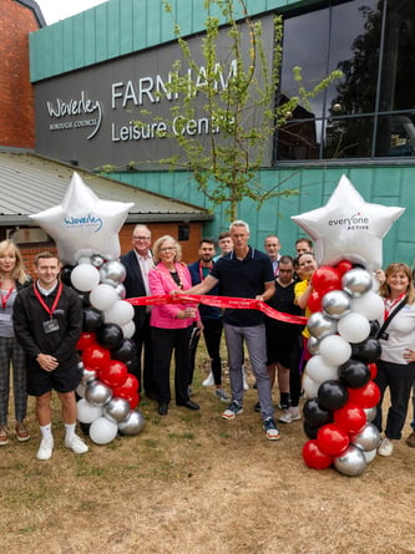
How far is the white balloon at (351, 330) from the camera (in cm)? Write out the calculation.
Opposite edges: (336, 327), (370, 327)
True size ≈ 28.4 cm
Size in pixels = 370 − 336 = 34 px
Focal length ≈ 440 px
Distance = focal length × true size / size in pixels = 440 × 28.4 / 34 = 367.5 cm
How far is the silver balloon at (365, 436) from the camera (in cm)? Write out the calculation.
Opposite edges: (375, 425), (355, 446)
True size ≈ 25.6 cm
Size in pixels = √((375 − 355)² + (446 − 425)²) = 29 px
Distance = focal length × true size / size in pixels = 440 × 25.6 / 29 = 388.4 cm
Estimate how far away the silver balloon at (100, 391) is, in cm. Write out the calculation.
Opposite edges: (84, 393), (112, 393)
True size ≈ 27.2 cm
Size in pixels = 112 − 84 = 28 px
Distance = focal length × true size / size in pixels = 440 × 27.2 / 28 = 427.4 cm
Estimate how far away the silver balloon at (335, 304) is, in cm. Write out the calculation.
Opposite edges: (321, 304), (350, 304)
True size ≈ 25.1 cm
Size in pixels = 350 − 321 = 29 px
Distance = focal length × true size / size in pixels = 440 × 25.1 / 29 = 380.8 cm
